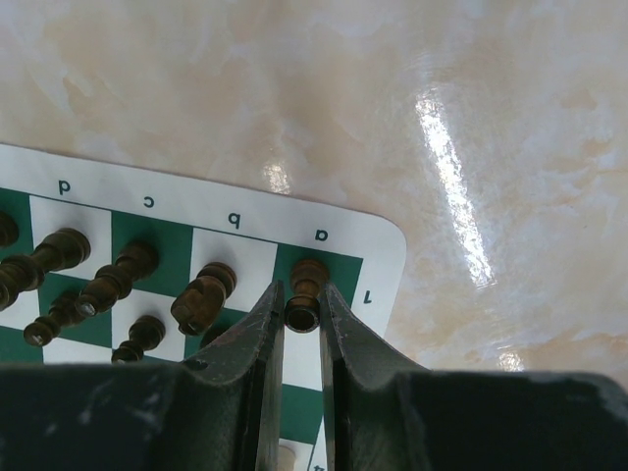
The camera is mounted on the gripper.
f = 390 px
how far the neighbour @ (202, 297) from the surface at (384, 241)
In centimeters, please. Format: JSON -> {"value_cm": 7.6}
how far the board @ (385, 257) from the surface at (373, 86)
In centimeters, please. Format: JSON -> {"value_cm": 6.8}
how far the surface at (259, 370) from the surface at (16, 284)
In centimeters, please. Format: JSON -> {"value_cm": 11.7}
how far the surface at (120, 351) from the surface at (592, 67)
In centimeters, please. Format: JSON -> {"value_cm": 21.2}
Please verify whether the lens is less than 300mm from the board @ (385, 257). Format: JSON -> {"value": true}
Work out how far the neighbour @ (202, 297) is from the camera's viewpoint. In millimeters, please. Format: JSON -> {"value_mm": 146}
